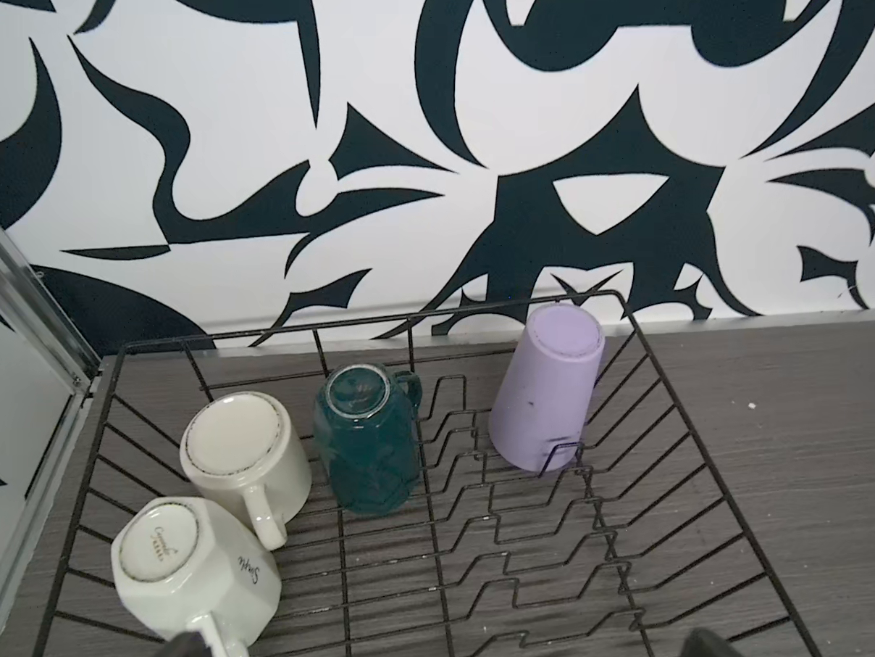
### If you crop this photo a little at a time from the bottom edge, which of the white mug at (185, 572) or the cream mug at (246, 450) gets cut off first?
A. the white mug B. the cream mug
A

### To tow the white mug at (185, 572) toward the nearer side edge of the picture, do you pull it left?
A. yes B. no
A

### After mirroring the image horizontally, which of the two has the smaller x coordinate, the lilac tumbler at (550, 389) or the teal mug at (368, 442)?
A. the lilac tumbler B. the teal mug
A

### Would a person facing the camera see the white mug at (185, 572) to the left of the lilac tumbler at (550, 389)?
A. yes B. no
B

